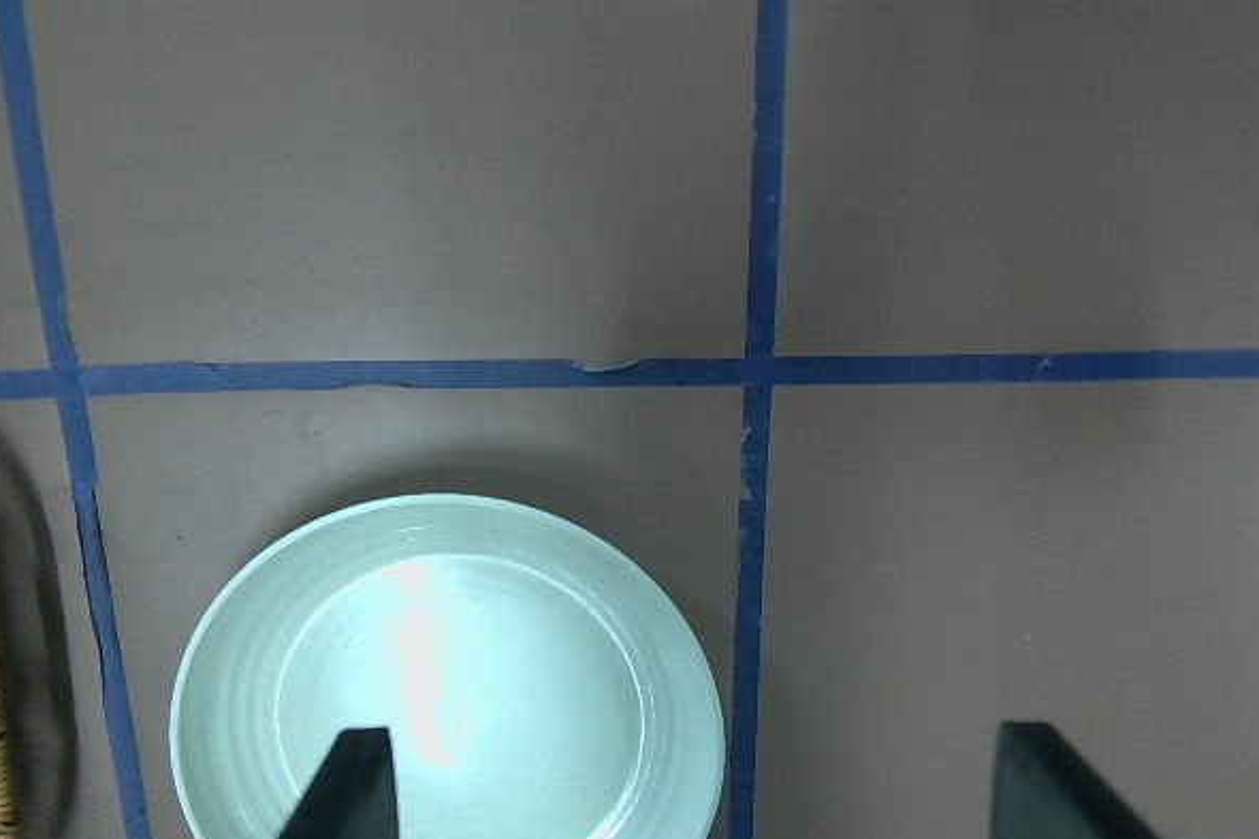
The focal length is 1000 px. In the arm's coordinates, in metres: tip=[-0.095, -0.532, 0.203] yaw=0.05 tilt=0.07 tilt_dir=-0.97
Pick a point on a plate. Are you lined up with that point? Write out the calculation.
Plate: at (534, 677)
Going straight down, the gripper lands at: (644, 469)
Offset right in the image ≈ -0.042 m
Offset up in the image ≈ -0.077 m
Image right, in the arm's axes = (cos(yaw), sin(yaw)) = (cos(0.05), sin(0.05)) = (0.999, 0.050)
Image up, in the arm's axes = (-sin(yaw), cos(yaw)) = (-0.050, 0.999)
Move = offset right × image right + offset up × image up = -0.042 × (0.999, 0.050) + (-0.077) × (-0.050, 0.999) = (-0.038, -0.079) m
Target = tip + move = (-0.095, -0.532) + (-0.038, -0.079) = (-0.133, -0.611) m
Length of the move = √((-0.038)² + (-0.079)²) = 0.088 m
Lined up (within 0.02 m)? 0.088 ≥ 0.02, so no
